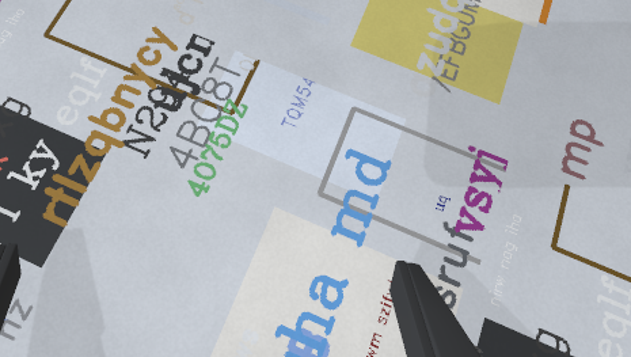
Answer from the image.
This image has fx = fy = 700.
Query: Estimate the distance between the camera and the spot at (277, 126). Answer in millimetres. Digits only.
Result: 180
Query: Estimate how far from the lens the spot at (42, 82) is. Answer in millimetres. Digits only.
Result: 172
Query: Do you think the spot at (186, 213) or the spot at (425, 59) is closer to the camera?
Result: spot at (186, 213)
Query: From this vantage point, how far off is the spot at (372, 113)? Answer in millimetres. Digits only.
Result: 186
